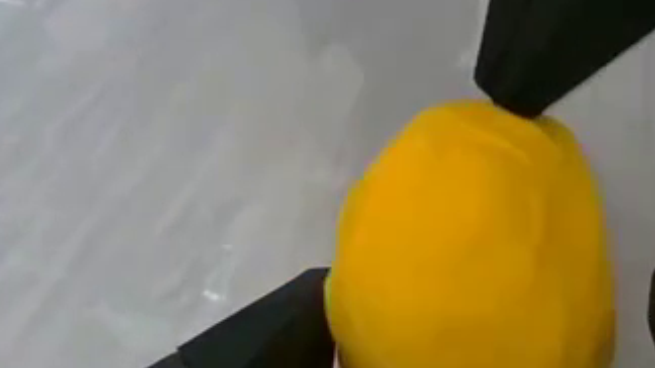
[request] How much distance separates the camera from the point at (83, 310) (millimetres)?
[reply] Approximately 143 mm.
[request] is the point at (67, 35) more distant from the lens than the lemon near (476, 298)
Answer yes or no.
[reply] Yes.
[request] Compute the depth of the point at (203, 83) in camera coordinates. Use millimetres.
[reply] Approximately 186 mm.
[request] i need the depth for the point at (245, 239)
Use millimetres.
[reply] Approximately 150 mm.
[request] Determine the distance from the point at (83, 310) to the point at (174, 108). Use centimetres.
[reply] Approximately 6.0 cm.
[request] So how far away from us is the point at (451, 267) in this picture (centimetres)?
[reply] Approximately 8.3 cm.
